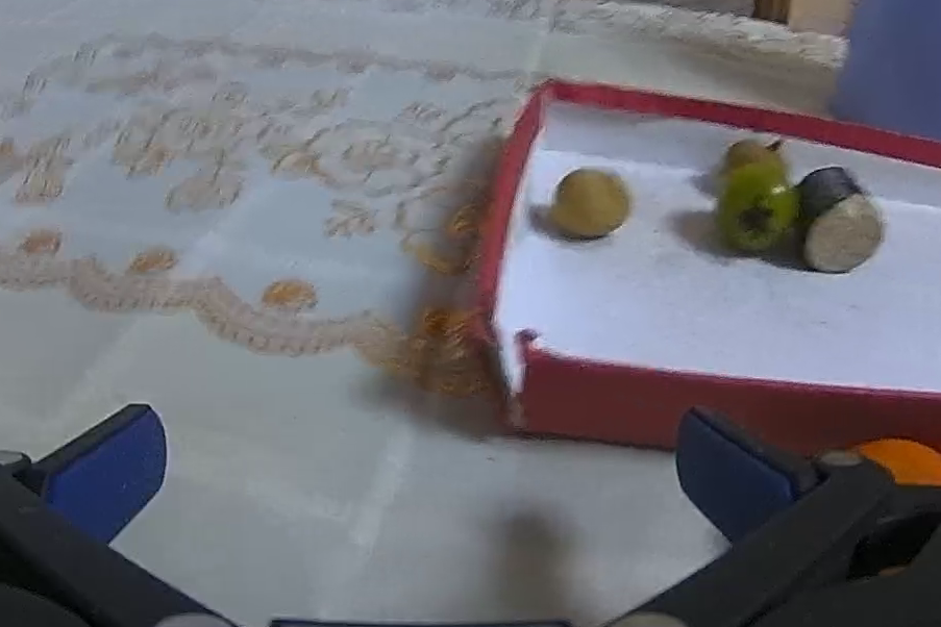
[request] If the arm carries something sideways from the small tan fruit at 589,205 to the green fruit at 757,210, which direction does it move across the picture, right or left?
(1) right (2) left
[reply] 1
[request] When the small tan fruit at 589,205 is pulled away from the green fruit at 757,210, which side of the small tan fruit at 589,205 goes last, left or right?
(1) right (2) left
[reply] 1
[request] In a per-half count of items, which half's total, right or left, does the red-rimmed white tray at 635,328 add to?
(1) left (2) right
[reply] 2
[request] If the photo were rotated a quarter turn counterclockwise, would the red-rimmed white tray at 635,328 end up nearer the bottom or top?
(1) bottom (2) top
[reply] 2
